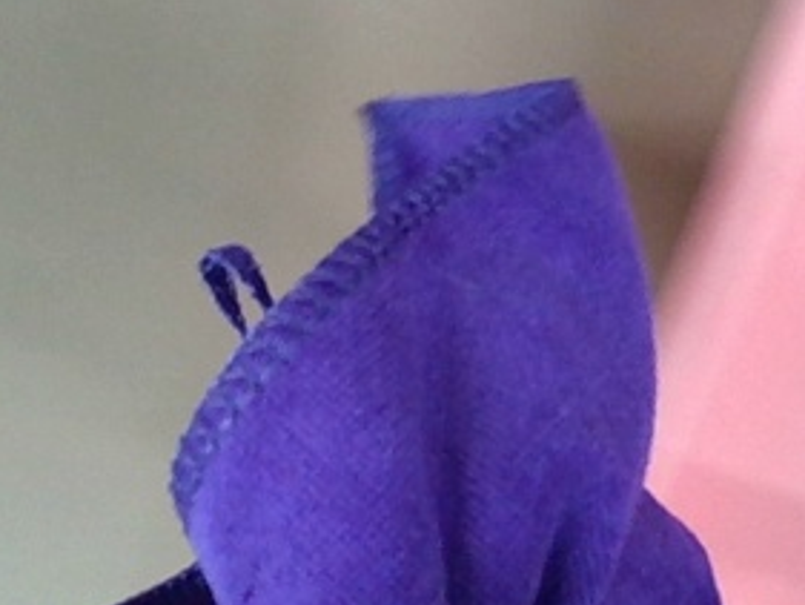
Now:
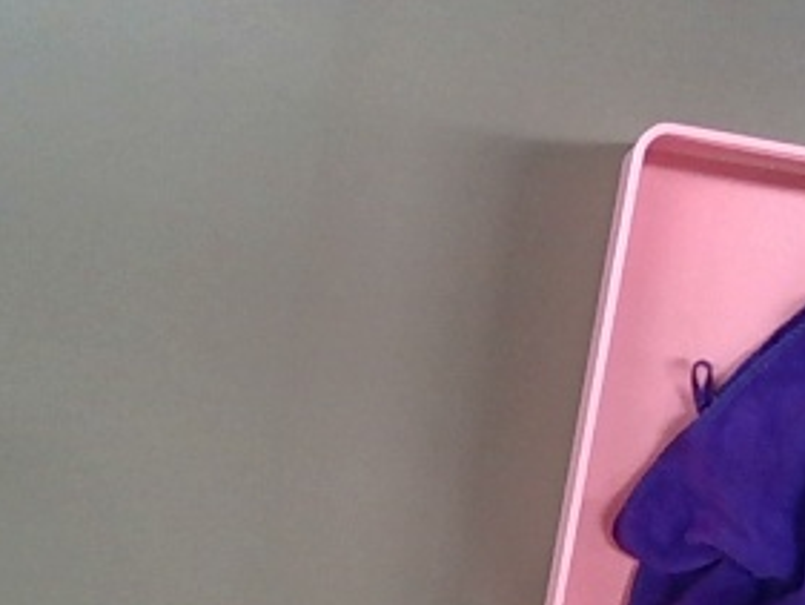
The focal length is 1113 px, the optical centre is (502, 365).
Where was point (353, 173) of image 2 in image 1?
out of view
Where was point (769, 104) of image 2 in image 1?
out of view
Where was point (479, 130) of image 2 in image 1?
out of view
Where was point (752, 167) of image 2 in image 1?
out of view
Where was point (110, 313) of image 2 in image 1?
out of view
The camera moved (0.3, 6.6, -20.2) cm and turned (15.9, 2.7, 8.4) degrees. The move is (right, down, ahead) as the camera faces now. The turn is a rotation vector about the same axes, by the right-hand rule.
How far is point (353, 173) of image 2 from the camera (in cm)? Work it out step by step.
Match in image 1: out of view, so can't triangulate
Depth ~ 56.2 cm
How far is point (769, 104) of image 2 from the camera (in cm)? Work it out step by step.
Match in image 1: out of view, so can't triangulate
Depth ~ 56.0 cm
